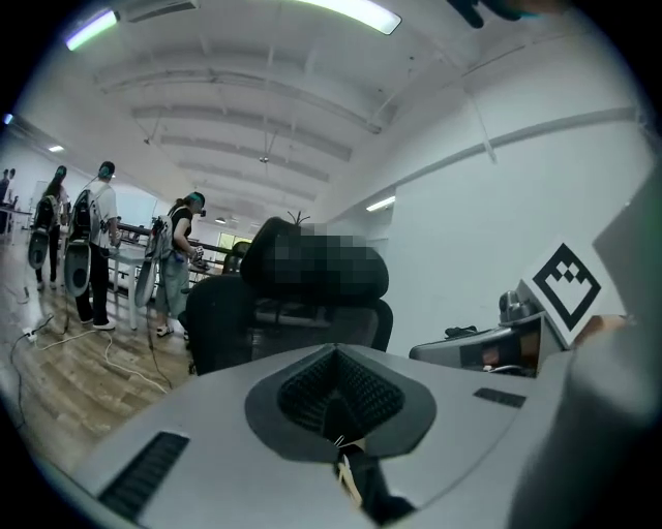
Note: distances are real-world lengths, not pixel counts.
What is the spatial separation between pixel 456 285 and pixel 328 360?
1098 mm

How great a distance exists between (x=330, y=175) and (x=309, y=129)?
60.45 inches

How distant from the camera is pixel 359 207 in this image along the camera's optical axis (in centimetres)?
243.2

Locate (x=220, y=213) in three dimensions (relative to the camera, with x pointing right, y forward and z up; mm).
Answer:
(-4303, 5008, 1995)

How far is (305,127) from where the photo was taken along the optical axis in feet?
8.164

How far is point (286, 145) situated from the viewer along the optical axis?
2.973 meters

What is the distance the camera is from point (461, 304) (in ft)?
2.624

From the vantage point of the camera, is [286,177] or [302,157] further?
[286,177]

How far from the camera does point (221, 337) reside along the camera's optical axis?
242 millimetres

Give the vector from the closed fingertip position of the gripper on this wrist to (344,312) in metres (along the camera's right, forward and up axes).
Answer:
(0.020, 0.304, -0.074)

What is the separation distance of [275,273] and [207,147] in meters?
5.230

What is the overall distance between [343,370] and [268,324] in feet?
0.864

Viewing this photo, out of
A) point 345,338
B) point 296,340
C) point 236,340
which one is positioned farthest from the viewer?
point 345,338

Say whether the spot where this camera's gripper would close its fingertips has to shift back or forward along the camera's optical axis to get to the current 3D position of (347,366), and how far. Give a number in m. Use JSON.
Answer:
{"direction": "back", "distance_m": 0.022}

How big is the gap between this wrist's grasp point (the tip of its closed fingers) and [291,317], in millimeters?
255

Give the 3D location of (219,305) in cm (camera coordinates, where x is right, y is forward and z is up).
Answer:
(-21.4, 25.0, -7.4)

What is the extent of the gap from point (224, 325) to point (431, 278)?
121.4 cm

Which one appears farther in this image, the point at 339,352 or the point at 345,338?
the point at 345,338

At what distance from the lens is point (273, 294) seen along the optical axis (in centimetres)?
31.3

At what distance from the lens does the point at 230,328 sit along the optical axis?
0.255 metres

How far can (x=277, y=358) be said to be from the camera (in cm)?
8.4

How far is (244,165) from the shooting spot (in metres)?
3.854

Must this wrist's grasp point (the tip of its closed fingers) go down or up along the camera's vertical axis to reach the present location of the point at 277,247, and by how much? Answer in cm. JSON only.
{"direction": "up", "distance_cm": 9.1}

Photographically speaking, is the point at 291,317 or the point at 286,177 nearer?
the point at 291,317

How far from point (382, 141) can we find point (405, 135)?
0.608m

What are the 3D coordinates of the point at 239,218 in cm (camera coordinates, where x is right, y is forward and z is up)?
(-360.4, 527.5, 180.1)

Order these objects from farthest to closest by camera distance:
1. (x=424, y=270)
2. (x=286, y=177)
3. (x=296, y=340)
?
(x=286, y=177)
(x=424, y=270)
(x=296, y=340)
